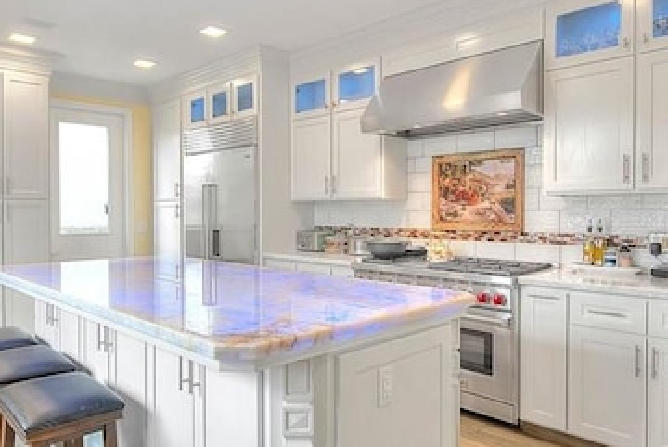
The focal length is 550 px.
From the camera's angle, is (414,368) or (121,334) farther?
(121,334)

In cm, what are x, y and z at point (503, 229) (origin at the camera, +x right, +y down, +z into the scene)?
(121, 4, 399)

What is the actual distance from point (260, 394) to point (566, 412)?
214 centimetres

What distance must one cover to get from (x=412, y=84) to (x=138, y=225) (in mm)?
3844

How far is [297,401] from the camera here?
155cm

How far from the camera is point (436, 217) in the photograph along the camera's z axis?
14.4ft

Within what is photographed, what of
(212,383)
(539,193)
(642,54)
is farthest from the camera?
(539,193)

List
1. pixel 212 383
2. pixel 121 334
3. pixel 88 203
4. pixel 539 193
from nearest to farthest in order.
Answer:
pixel 212 383 → pixel 121 334 → pixel 539 193 → pixel 88 203

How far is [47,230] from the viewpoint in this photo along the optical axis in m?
5.11

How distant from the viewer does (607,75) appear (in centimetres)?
321

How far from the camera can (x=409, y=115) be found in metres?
3.96

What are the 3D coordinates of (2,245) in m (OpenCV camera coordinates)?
(-3.00, 0.20, 4.83)

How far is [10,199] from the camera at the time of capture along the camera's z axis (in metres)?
4.88

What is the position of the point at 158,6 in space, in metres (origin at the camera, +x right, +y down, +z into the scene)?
(-1.27, -1.56, 3.90)

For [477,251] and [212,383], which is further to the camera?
[477,251]

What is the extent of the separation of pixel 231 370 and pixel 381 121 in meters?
3.04

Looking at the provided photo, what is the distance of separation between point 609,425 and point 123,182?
537 centimetres

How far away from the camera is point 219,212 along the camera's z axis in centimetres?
538

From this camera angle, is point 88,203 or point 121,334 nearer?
point 121,334

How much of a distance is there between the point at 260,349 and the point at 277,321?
264mm

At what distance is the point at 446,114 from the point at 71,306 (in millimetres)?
2656

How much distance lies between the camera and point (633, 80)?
3110 millimetres

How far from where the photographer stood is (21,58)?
489 centimetres
